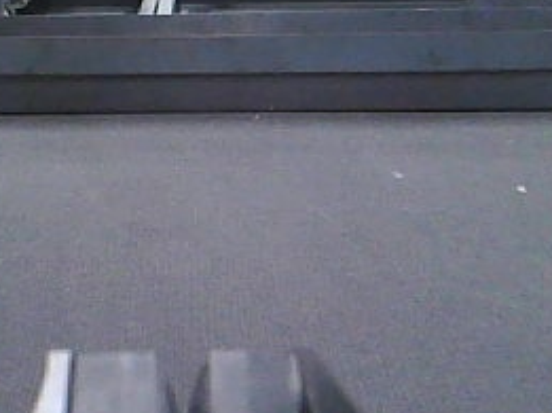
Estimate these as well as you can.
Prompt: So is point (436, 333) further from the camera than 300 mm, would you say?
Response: yes

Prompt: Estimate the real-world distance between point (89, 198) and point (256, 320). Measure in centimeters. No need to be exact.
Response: 23 cm or so.

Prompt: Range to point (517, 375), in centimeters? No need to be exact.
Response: 60 cm from the camera.

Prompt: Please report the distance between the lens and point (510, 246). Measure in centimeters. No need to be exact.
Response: About 75 cm from the camera.

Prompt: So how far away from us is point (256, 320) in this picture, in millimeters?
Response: Looks like 643 mm.

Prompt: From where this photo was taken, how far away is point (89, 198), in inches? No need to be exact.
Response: About 32 in from the camera.

